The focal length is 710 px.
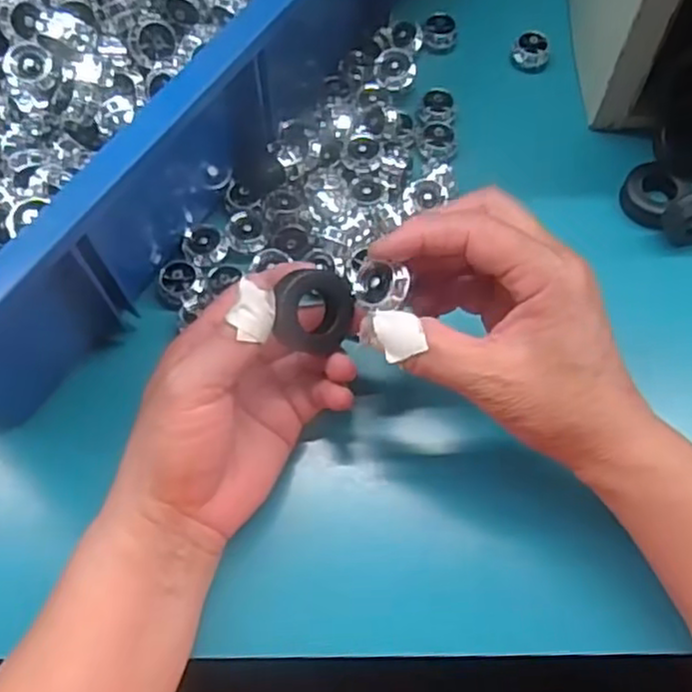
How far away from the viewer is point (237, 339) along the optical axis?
303 mm

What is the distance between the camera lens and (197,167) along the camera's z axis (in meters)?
0.401

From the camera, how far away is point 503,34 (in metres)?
0.503

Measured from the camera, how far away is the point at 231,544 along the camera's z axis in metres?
0.358

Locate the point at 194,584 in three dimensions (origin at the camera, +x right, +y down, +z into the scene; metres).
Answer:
(-0.065, 0.102, 0.310)

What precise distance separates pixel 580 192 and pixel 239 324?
0.249 m

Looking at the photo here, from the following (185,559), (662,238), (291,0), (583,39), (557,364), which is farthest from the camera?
(583,39)

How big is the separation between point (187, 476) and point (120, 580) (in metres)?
0.048

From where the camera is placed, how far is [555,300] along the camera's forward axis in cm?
27.4

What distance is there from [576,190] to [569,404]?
21.3 cm

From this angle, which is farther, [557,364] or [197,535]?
[197,535]

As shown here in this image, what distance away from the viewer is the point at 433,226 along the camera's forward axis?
0.282 meters

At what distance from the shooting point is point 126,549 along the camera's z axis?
293 millimetres

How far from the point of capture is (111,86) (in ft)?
1.194

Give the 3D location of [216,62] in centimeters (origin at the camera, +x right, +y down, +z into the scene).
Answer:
(-6.0, -13.2, 33.1)

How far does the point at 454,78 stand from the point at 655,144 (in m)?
0.145

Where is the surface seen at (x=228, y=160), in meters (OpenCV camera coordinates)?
(-0.069, -0.109, 0.419)

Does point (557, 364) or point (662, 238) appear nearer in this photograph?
point (557, 364)

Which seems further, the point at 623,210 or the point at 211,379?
the point at 623,210

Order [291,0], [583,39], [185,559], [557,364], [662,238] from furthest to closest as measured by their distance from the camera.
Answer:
1. [583,39]
2. [662,238]
3. [291,0]
4. [185,559]
5. [557,364]

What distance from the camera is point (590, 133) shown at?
1.488 feet

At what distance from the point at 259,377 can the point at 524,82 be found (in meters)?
0.287

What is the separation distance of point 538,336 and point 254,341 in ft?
0.386
